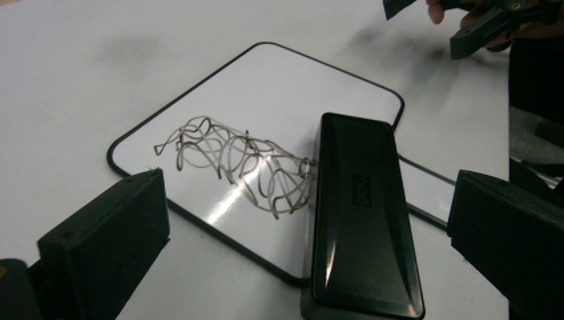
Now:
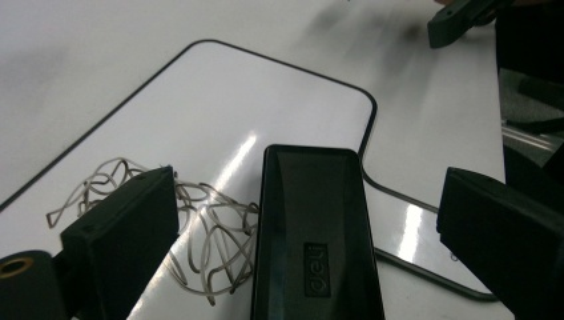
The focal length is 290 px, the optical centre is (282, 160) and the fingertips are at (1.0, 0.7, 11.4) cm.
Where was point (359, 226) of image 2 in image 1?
[392, 169]
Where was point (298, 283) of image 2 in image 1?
[349, 197]
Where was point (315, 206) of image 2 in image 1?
[360, 153]
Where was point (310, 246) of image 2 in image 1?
[356, 177]
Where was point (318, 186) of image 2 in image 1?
[362, 141]
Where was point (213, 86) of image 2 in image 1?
[274, 75]
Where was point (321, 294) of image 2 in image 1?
[365, 205]
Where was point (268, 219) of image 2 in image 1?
[326, 157]
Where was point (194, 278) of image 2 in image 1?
[263, 200]
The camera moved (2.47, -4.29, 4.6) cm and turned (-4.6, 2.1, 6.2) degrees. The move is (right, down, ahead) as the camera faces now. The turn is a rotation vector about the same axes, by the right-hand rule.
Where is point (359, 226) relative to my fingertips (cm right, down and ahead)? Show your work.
In image 1: (392, 169)
Lens distortion: small
With the camera's turn undone = (392, 169) rotated by (4.6, -2.1, -6.2) degrees = (379, 135)
Shift in y = 135 − 226 = -91 px
Pixels from centre = 135 − 160 = -25 px
Depth = (focal length × move down − pixels from centre × move ahead) / shift = (290 × (-4.29) − (-25) × 4.6) / (-91) = (-1244.1 − (-115)) / (-91) = -1129.1 / (-91) = 12.4 cm
Right of the camera = (x − centre x) × depth / focal length = (359 − 282) × 12.4 / 290 = 3.3 cm
Down from the camera = (y − centre y) × depth / focal length = (226 − 160) × 12.4 / 290 = 2.8 cm
Offset = (right, down, depth) − fingertips = (3.3, 2.8, 12.4) − (1.0, 0.7, 11.4) = (2.3, 2.1, 1.0) cm
Between the fingers? no
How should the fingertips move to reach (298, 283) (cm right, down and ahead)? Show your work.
In image 1: (349, 197)
Lens distortion: small
With the camera's turn undone = (349, 197) rotated by (4.6, -2.1, -6.2) degrees = (340, 167)
Shift in y = 167 − 283 = -116 px
Pixels from centre = 167 − 160 = 7 px
Depth = (focal length × move down − pixels from centre × move ahead) / shift = (290 × (-4.29) − 7 × 4.6) / (-116) = (-1244.1 − 32.2) / (-116) = -1276.3 / (-116) = 11.0 cm
Right of the camera = (x − centre x) × depth / focal length = (298 − 282) × 11.0 / 290 = 0.6 cm
Down from the camera = (y − centre y) × depth / focal length = (283 − 160) × 11.0 / 290 = 4.7 cm
Offset = (right, down, depth) − fingertips = (0.6, 4.7, 11.0) − (1.0, 0.7, 11.4) = (-0.4, 4.0, -0.4) cm
Between the fingers? no
